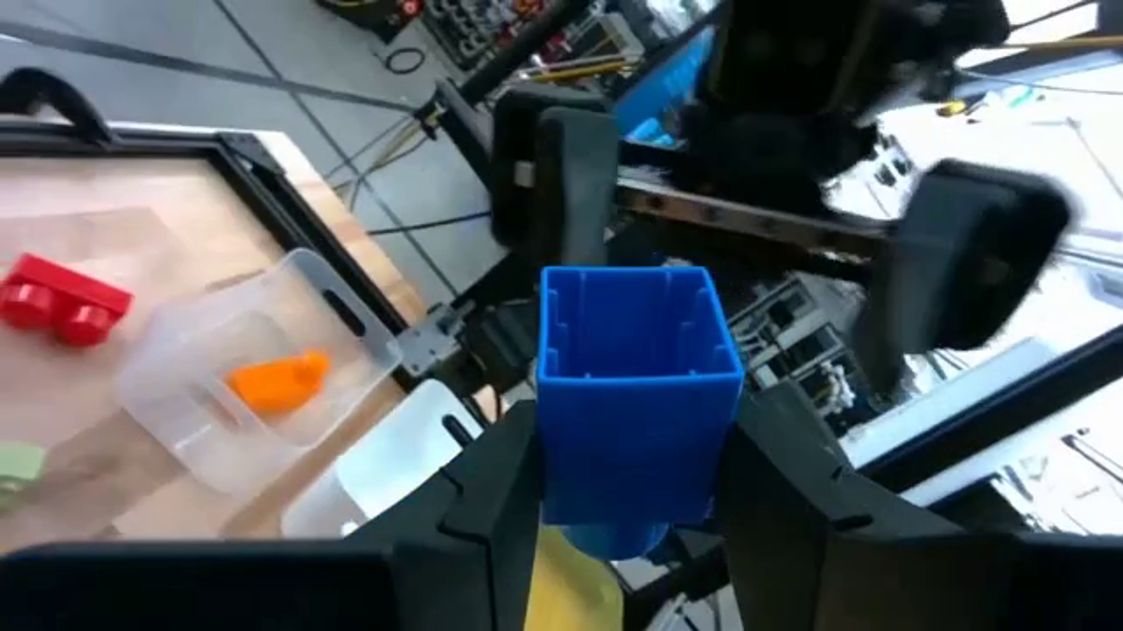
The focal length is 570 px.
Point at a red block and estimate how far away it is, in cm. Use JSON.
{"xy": [53, 297], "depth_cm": 36.7}
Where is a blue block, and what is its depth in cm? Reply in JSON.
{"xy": [629, 344], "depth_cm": 11.1}
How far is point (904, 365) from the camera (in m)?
0.133
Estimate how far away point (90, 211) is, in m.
0.458
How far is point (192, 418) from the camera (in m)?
0.421
